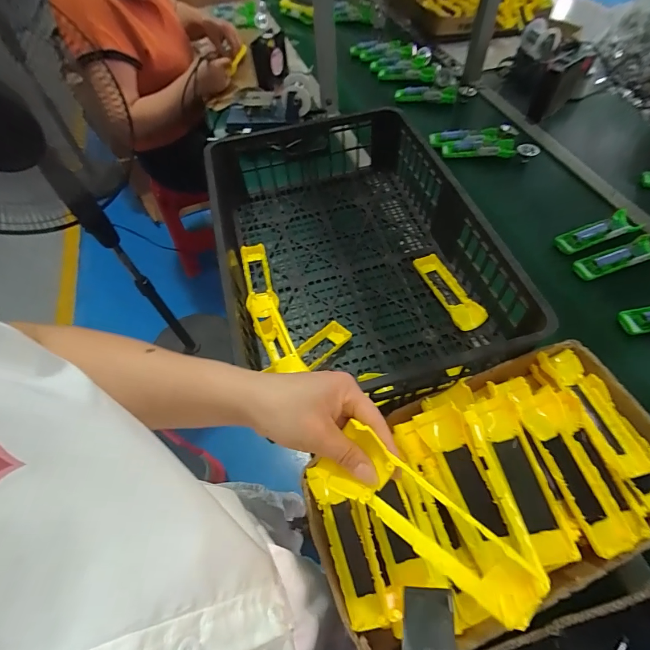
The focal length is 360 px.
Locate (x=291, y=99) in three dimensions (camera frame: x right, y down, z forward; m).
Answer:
(-0.078, -0.538, 0.877)

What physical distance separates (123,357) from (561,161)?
101.1 centimetres

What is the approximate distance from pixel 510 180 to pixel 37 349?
990 mm

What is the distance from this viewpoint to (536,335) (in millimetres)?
440

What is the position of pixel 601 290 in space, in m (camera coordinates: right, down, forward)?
(0.506, -0.063, 0.646)

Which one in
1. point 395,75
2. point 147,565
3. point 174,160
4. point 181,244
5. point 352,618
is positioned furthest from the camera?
point 181,244

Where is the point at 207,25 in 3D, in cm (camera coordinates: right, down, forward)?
(-38.3, -97.8, 121.5)

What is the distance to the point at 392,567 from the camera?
36.2cm

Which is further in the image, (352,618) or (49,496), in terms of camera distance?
(352,618)

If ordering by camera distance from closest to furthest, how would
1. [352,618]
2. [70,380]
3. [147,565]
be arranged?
1. [147,565]
2. [70,380]
3. [352,618]

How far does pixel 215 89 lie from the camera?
1156 mm

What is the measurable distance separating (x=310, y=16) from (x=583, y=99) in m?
1.059

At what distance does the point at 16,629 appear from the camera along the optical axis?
14.1 centimetres

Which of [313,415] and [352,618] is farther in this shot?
[352,618]

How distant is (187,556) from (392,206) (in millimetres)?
748

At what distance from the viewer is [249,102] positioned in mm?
915

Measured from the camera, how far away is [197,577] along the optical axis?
195 millimetres

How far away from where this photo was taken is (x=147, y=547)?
0.617ft

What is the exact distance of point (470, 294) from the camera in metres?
0.631

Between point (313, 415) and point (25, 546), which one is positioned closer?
point (25, 546)

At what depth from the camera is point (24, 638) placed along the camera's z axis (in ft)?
0.463

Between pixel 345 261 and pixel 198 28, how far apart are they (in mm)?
1161

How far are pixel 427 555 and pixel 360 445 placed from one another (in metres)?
0.086
